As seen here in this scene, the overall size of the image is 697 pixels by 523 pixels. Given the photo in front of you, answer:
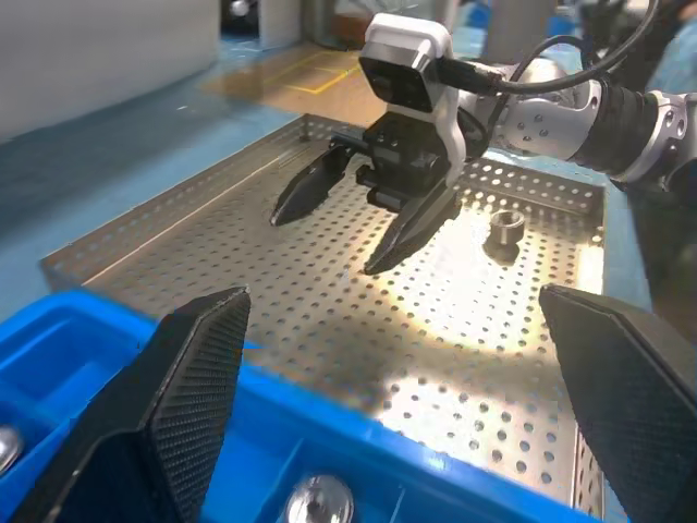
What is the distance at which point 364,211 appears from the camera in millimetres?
465

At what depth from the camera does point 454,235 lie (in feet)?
1.45

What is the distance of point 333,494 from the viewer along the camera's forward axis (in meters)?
0.21

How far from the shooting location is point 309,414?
212 mm

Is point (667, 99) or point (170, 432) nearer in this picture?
point (170, 432)

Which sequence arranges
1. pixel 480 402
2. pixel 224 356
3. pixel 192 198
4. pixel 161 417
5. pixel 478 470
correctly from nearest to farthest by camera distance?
pixel 161 417 → pixel 224 356 → pixel 478 470 → pixel 480 402 → pixel 192 198

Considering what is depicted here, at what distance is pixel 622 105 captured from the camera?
0.31m

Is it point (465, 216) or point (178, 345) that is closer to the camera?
point (178, 345)

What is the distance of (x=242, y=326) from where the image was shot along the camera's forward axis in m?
0.10

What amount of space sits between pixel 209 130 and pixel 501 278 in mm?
458

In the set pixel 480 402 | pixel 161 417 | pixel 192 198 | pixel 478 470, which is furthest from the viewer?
pixel 192 198

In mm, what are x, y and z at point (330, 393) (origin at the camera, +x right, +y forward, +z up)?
(-14, 284, -85)

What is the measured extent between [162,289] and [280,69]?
0.66 metres

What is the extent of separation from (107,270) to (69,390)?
0.466 feet

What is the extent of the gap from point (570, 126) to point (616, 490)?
30.1 cm

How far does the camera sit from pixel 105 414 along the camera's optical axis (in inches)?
2.37

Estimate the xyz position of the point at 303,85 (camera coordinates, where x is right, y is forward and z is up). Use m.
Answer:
(-0.091, 0.796, 0.342)

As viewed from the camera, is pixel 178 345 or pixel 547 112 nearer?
pixel 178 345

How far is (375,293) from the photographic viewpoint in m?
0.36

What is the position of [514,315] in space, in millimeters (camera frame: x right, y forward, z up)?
(136, 355, -41)

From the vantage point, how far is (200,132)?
0.60 metres

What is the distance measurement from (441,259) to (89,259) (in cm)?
31.1
